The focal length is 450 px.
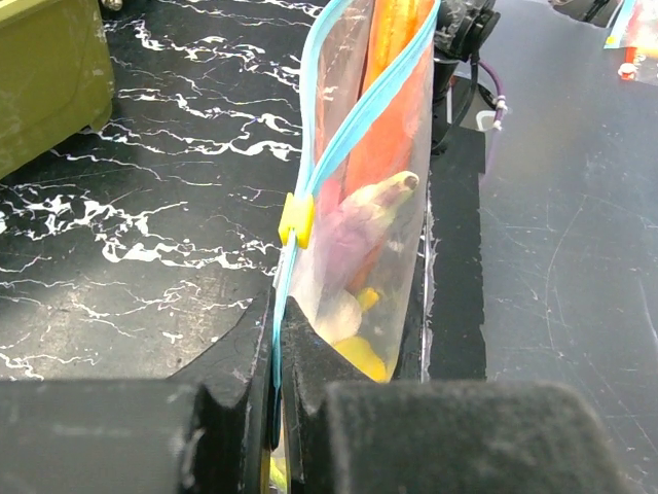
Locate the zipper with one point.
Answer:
(359, 113)

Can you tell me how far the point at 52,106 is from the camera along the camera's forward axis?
36.3 centimetres

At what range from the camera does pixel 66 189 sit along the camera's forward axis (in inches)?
15.80

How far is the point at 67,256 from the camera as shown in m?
0.37

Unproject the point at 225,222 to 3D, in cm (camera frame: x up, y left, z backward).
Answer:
(2.3, 9.9, -41.5)

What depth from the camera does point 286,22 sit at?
0.58 metres

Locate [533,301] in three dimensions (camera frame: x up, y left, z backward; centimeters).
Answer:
(-5.1, -19.0, -43.7)

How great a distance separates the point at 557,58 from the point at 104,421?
742 mm

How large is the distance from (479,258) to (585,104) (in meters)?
0.30

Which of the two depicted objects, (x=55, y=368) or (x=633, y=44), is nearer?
(x=55, y=368)

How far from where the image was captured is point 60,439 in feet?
0.10

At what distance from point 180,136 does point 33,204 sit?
0.16 metres

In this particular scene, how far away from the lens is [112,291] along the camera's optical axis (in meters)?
0.36

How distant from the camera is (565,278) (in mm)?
458

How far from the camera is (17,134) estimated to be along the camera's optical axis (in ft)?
1.16

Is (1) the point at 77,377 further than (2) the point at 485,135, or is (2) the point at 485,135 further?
(2) the point at 485,135

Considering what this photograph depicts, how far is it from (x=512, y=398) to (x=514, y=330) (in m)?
0.42

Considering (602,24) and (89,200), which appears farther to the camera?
(602,24)
